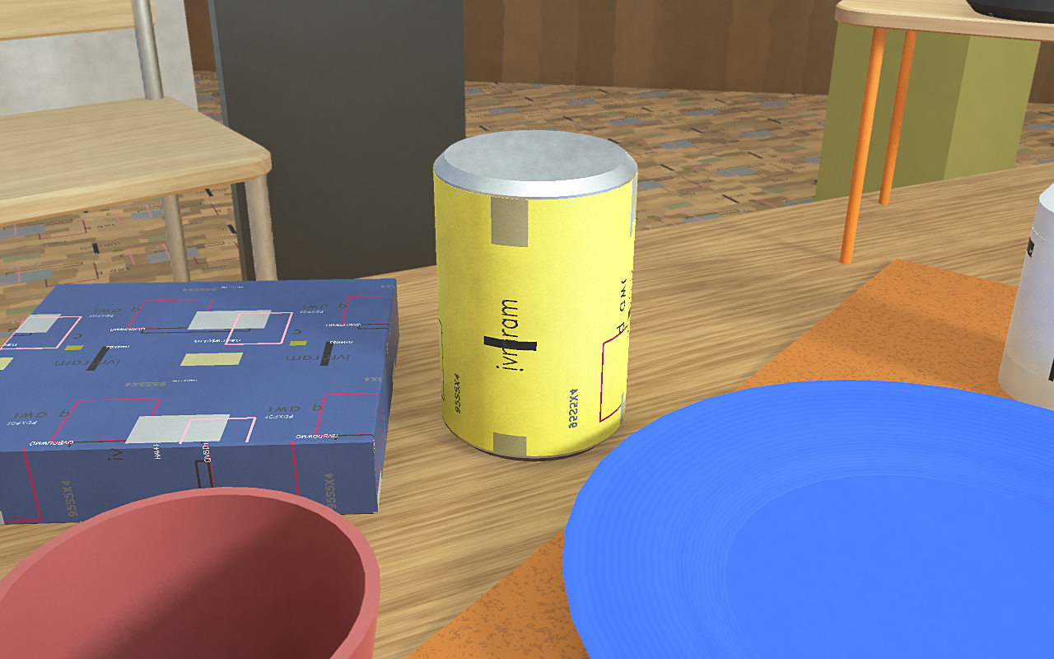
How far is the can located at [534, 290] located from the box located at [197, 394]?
~5.1 inches
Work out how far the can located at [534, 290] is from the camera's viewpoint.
~14.0 inches
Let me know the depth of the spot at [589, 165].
~14.2 inches
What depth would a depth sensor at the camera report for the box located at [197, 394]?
~14.8 inches
